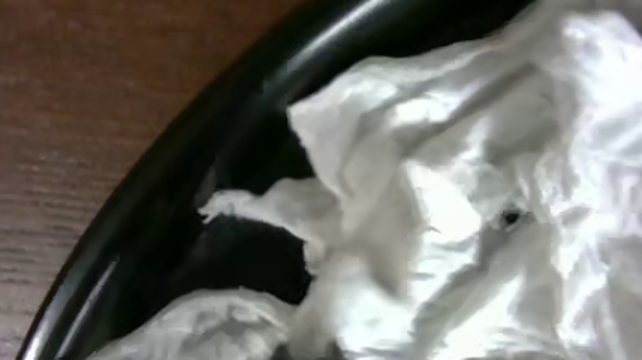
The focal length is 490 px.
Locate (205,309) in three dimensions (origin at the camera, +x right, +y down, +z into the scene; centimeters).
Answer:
(-2.3, 2.6, 9.4)

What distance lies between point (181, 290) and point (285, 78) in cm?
5.0

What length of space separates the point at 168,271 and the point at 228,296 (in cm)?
1.5

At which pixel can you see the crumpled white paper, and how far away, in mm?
(505,180), 89 mm

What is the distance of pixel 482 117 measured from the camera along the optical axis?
8.9 cm

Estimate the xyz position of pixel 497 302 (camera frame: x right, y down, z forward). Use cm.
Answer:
(3.3, 2.3, 8.9)

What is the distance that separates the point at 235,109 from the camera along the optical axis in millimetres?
91

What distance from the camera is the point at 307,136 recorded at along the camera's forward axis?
9.2 cm

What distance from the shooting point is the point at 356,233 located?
9.2 cm

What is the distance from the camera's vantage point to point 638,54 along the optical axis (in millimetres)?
86

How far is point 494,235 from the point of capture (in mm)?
91

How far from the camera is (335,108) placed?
0.091 metres

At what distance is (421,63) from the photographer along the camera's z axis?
9.1cm

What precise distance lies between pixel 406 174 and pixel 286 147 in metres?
0.024

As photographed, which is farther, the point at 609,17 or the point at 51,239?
the point at 51,239
